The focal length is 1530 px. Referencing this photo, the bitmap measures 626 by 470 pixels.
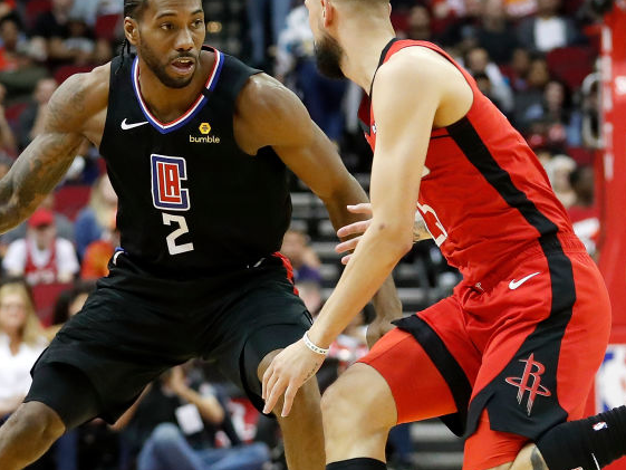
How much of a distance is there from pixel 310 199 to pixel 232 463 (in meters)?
4.33

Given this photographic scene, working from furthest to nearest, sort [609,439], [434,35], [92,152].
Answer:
[434,35] → [92,152] → [609,439]

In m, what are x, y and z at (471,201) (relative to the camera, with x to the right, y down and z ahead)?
(0.46, -0.10, 4.41)

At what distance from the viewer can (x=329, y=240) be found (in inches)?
535

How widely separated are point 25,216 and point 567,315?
179cm

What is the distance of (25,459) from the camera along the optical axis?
15.4 feet

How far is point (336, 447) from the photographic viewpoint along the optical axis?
4.31 metres

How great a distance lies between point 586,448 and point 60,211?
9187mm

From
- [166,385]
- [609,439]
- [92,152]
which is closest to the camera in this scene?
[609,439]

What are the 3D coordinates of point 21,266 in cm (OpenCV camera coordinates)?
(-223, 24, 1163)

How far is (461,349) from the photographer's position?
14.6 feet

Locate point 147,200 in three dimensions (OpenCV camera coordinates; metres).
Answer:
(-0.53, -0.11, 4.86)

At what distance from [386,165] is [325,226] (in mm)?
9713

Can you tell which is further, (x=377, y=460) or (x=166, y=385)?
(x=166, y=385)

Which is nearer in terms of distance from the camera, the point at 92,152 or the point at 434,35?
the point at 92,152

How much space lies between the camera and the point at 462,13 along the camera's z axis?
16.6m

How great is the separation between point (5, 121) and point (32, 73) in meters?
1.21

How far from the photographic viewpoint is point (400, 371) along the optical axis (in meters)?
4.38

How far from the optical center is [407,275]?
12980 mm

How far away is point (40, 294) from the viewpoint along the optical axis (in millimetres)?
11240

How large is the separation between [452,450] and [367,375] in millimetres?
6972

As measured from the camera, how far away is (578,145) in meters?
14.4
